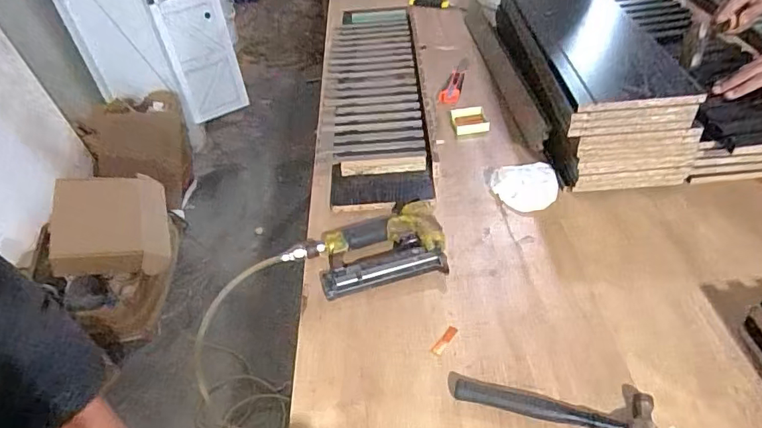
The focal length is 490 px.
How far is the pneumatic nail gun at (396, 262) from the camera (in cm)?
74.2
